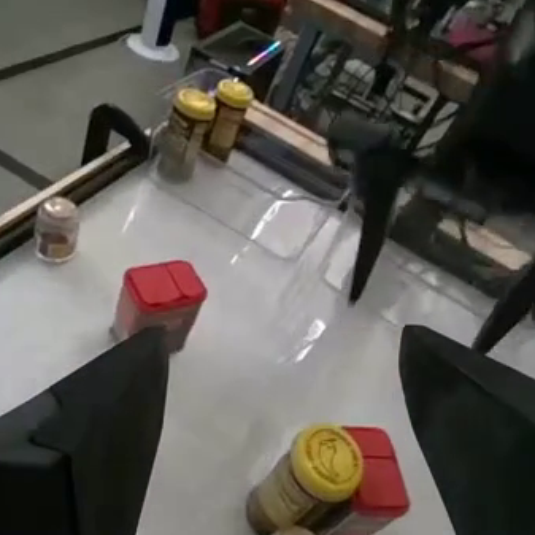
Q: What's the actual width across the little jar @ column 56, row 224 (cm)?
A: 4.2 cm
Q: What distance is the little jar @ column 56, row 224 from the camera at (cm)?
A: 49.2 cm
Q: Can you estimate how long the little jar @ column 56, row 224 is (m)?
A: 0.066 m
